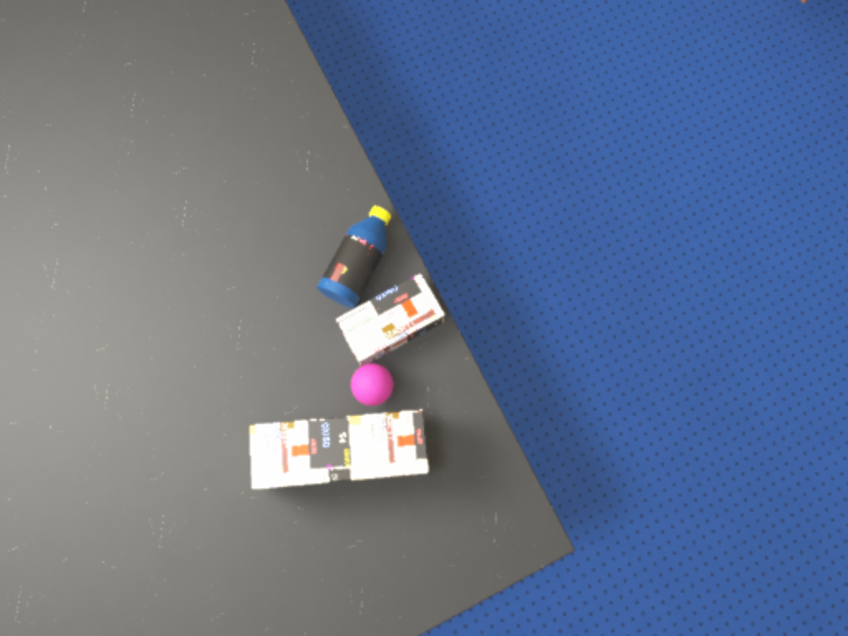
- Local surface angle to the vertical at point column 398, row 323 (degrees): 90
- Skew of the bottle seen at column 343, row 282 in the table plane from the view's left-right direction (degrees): 64
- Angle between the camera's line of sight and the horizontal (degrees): 77
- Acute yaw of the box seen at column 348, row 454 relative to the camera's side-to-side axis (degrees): 5
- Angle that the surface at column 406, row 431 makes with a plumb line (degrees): 90
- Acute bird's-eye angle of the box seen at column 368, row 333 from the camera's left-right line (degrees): 29
